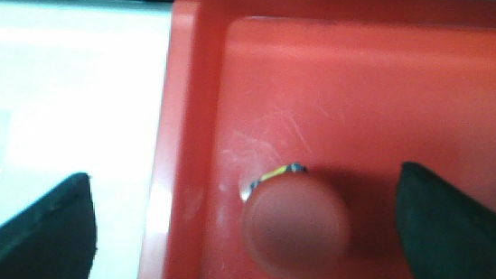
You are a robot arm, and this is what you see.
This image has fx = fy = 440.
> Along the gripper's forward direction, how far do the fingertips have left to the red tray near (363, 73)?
126 millimeters.
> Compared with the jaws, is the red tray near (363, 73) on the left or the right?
Right.
